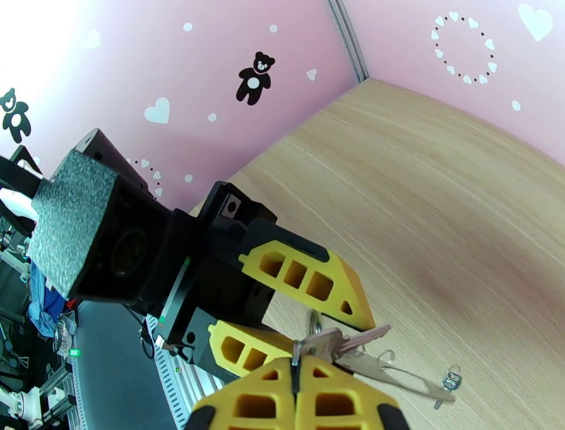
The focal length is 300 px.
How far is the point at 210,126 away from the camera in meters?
0.724

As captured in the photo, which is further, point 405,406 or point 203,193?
point 203,193

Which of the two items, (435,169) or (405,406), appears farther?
(435,169)

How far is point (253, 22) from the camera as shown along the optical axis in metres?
0.623

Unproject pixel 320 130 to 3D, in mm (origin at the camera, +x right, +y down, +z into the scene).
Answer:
(68, -230, 717)

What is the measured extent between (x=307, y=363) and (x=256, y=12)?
2.597ft

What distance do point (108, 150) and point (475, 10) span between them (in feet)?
1.986

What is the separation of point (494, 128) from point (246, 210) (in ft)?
1.962

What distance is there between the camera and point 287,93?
77.5 cm

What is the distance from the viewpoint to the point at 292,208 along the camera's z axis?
0.591m

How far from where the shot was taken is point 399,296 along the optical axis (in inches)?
15.77

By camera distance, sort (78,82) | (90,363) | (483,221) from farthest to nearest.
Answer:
(90,363) → (78,82) → (483,221)

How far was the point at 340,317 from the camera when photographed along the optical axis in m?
0.117

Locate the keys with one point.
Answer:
(357, 341)

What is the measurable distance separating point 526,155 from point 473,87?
191mm

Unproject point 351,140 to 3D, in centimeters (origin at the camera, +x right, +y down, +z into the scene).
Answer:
(13.2, -18.6, 64.8)

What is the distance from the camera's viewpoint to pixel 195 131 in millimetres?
713

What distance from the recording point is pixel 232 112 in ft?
2.409
